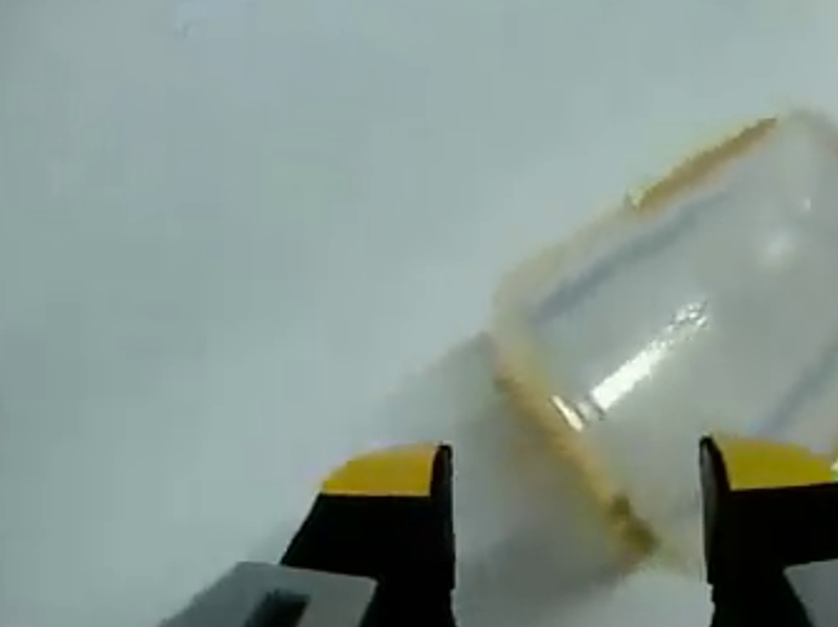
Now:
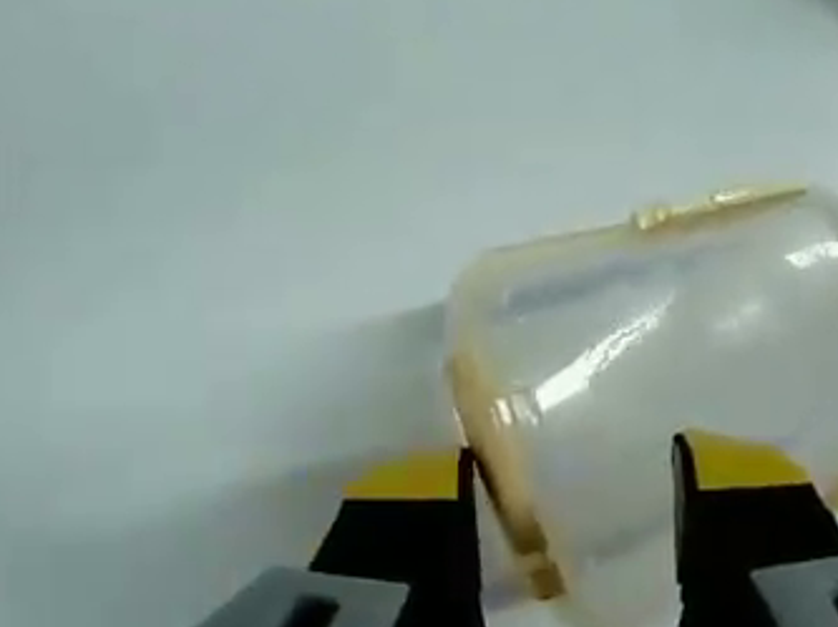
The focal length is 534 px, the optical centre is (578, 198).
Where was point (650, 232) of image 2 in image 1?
[644, 207]
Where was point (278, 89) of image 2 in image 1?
[283, 187]
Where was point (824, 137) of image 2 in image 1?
[798, 47]
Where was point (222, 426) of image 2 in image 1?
hidden
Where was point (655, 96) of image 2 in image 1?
[624, 68]
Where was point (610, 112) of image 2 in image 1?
[586, 98]
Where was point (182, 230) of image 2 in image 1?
[244, 340]
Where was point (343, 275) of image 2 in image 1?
[397, 329]
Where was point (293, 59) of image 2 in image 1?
[286, 155]
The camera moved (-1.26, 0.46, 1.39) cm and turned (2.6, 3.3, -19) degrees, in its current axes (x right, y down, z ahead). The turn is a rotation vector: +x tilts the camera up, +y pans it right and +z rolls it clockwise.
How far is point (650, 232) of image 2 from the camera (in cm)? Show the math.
Match in image 1: (644, 207)
Lens distortion: small
With the camera's turn undone = (644, 207) rotated by (-2.6, -3.3, 19) degrees = (603, 247)
Shift in x = 603 - 650 = -47 px
Pixels from centre = 603 - 578 = 25 px
Depth = (focal length * move right - pixels from centre * move ahead) / shift = (534 * (-1.26) - 25 * 1.39) / (-47) = (-672.84 - 34.75) / (-47) = -707.59 / (-47) = 15.1 cm
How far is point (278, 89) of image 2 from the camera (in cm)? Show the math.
Match in image 1: (283, 187)
Lens distortion: too large to triangulate
Estimated depth ~ 19.6 cm
